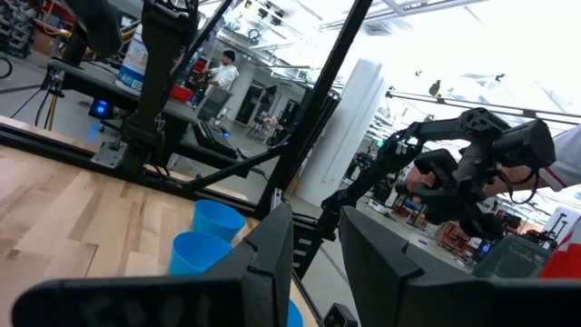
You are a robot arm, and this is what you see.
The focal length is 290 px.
- Check: the spot at <57, 254> nearer than 200 millimeters to camera? Yes or no?
- no
- need distance the spot at <186, 211> to the spot at <424, 298>
In mm, please. No need to be exact.
- roughly 598 millimeters
- Is the spot at <34, 149> more remote from the camera than the spot at <453, 303>? Yes or no?
- yes
- depth from camera for the spot at <424, 298>
In mm, please. No need to be exact.
- roughly 52 millimeters
- Which has more distance from the camera: the spot at <243, 66> or the spot at <186, 211>?
- the spot at <243, 66>
- What is the depth value of the spot at <162, 185> in mm? No need to be exact.
- roughly 626 millimeters
